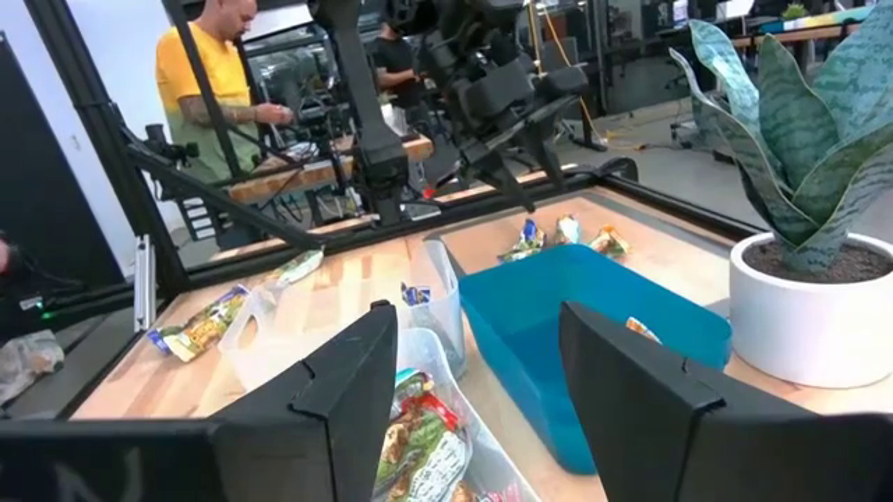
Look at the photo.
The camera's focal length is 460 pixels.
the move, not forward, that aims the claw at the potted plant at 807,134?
Just 205 mm to the right and 27 mm up.
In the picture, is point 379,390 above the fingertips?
No.
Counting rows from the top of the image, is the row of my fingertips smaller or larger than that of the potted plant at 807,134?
The row number is larger for the fingertips.
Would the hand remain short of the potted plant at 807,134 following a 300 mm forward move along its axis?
no
